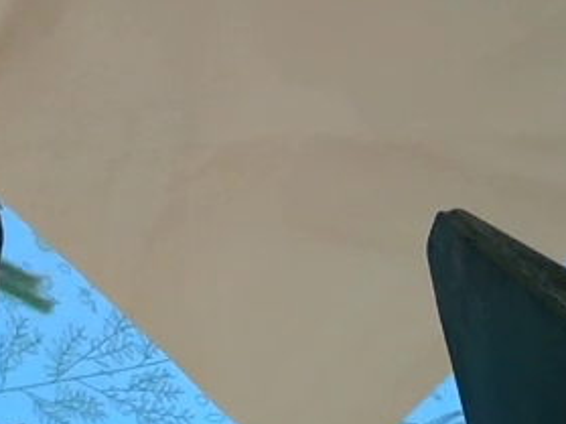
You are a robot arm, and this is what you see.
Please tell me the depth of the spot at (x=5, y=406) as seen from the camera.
0.477 metres or so.
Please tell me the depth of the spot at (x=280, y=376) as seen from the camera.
0.399 metres or so.
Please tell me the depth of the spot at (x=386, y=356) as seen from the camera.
0.375 metres or so.
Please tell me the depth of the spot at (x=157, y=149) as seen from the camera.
0.387 metres or so.
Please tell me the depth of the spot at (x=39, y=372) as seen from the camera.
0.459 metres or so.
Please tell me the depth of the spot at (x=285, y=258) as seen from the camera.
0.379 metres or so.
